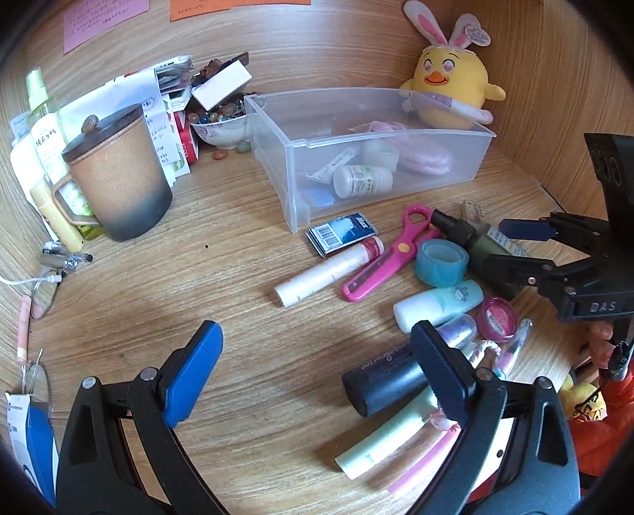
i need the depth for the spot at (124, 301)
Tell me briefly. It's about 0.150 m away.
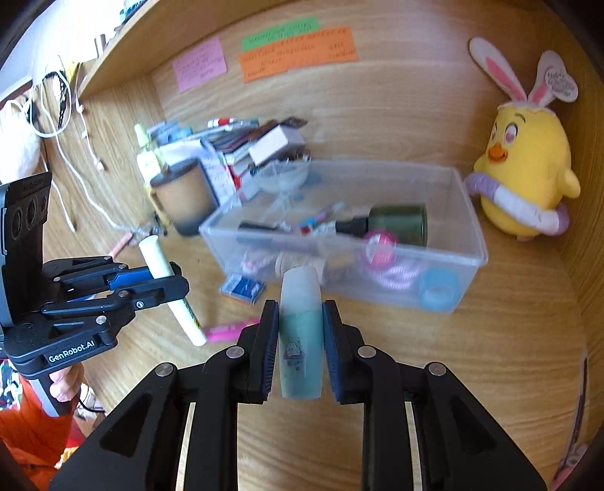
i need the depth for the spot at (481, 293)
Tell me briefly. It's about 0.177 m away.
